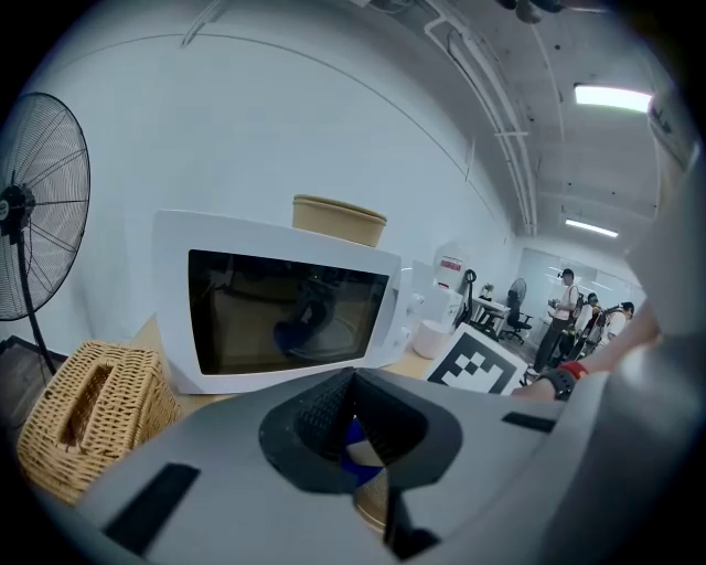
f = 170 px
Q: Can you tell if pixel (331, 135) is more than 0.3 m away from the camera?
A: yes
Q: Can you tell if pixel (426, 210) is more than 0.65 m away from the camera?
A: yes
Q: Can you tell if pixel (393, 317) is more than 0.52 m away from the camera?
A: no
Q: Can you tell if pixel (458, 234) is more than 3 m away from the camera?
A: no
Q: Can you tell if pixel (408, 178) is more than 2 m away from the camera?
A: no
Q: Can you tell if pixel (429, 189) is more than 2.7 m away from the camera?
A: no
